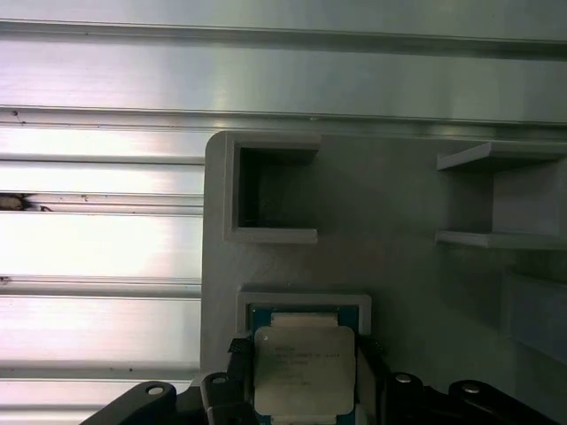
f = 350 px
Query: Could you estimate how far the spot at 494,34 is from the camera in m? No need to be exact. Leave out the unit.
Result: 0.17
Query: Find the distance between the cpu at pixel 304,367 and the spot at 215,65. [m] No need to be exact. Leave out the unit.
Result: 0.14
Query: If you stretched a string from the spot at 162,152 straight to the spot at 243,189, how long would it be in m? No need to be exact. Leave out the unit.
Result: 0.06
